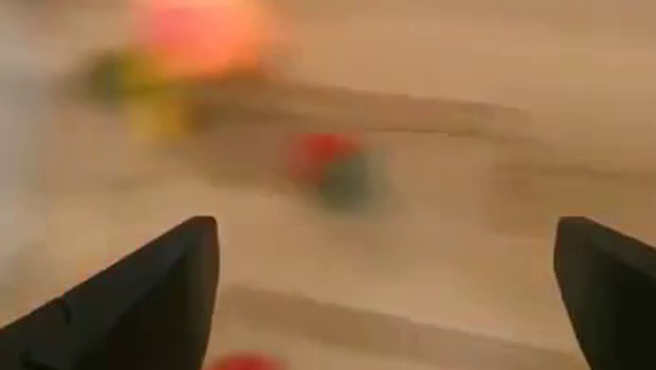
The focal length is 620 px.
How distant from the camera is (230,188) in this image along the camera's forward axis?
31.3cm

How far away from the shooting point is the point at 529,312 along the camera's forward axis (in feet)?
0.88

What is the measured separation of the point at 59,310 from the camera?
72mm

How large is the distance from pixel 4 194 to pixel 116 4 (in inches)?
4.91

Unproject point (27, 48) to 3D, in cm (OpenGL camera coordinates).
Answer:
(-17.4, 7.9, -35.7)

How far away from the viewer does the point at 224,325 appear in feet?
1.02

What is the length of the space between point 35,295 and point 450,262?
22.5cm

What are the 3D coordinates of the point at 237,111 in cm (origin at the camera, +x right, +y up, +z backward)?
(-4.5, 3.8, -31.3)

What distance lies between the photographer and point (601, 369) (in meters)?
0.09

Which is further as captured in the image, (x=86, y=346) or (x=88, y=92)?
(x=88, y=92)

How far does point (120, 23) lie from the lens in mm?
338

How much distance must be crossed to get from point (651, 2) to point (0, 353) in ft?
0.91

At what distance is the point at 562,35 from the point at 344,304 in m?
0.16

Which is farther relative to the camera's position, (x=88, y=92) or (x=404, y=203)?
(x=88, y=92)

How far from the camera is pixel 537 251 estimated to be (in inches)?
10.53

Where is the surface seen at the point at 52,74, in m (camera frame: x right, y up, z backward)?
(-0.156, 0.063, -0.350)

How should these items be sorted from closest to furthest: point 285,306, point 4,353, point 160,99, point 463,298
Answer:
point 4,353 < point 463,298 < point 285,306 < point 160,99

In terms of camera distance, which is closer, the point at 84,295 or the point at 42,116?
the point at 84,295

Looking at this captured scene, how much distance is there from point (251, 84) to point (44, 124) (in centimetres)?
12.7

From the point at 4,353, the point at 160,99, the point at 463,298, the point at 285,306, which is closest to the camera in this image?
the point at 4,353

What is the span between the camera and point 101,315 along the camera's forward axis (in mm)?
71

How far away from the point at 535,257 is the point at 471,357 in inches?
2.05

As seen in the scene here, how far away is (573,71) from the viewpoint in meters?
0.27
